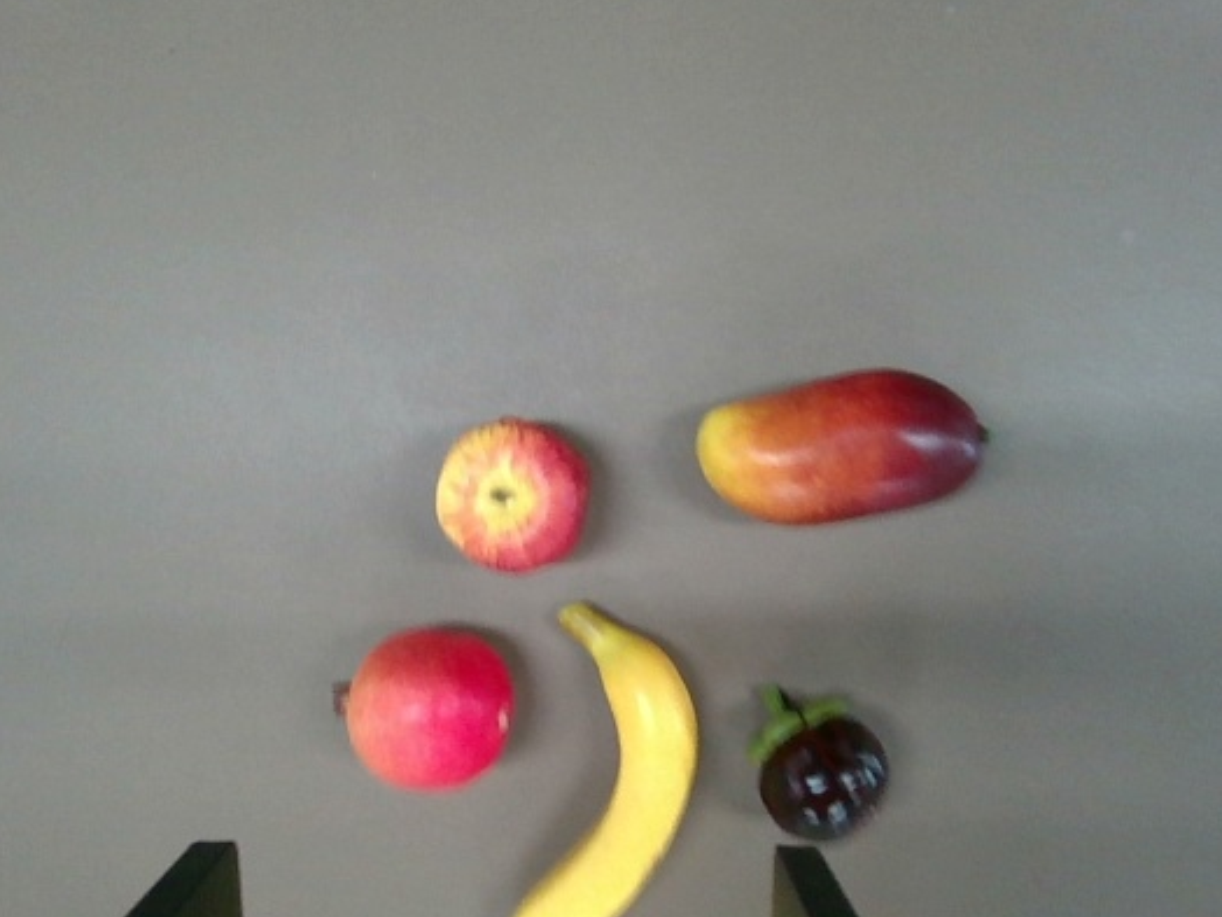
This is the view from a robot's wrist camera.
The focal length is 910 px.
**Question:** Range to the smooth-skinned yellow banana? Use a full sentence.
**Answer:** As far as I can tell, the smooth-skinned yellow banana is 17.2 inches from the camera.

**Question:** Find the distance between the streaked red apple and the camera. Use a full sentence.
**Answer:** The depth at the streaked red apple is 15.5 inches.

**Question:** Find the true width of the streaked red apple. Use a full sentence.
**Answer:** Edge to edge, the streaked red apple spans 2.6 inches.

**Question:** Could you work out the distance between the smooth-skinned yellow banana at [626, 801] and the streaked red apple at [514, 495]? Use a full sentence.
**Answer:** The 3D distance between the smooth-skinned yellow banana and the streaked red apple comes to 6.3 inches.

